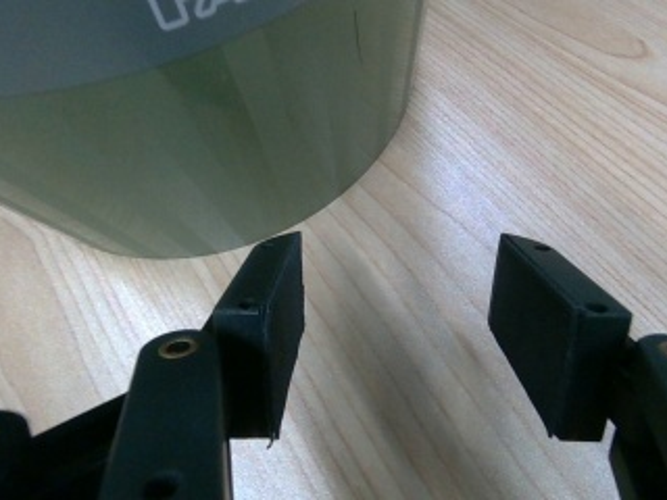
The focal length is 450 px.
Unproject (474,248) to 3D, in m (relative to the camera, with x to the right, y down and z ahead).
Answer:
(0.043, 0.000, 0.137)

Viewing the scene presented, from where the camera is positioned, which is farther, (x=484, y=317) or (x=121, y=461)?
(x=484, y=317)

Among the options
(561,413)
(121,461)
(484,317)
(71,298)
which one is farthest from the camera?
(71,298)

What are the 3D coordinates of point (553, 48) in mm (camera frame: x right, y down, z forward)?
(82, -75, 163)

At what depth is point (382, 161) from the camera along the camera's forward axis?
15.4 cm

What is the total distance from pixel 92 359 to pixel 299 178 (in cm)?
8.3

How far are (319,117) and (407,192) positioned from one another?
5.0 cm

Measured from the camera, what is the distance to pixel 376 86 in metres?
0.118

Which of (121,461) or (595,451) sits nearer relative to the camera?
(121,461)

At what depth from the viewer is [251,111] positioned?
0.093 metres

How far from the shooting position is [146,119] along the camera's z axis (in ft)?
0.272

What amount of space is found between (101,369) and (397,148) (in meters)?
0.116

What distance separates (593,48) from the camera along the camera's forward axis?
0.161 m

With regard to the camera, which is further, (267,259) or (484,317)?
(484,317)

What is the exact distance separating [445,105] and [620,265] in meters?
0.078

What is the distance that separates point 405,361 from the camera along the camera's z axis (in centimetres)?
12.6

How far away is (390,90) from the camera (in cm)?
12.9

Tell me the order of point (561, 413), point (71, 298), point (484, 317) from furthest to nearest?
point (71, 298), point (484, 317), point (561, 413)

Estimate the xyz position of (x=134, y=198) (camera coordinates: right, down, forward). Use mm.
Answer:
(-46, -12, 107)

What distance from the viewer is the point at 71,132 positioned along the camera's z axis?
0.266 ft

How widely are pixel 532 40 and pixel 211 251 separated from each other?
140 millimetres

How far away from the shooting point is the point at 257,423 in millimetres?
75

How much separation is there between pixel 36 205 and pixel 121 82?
0.169 feet
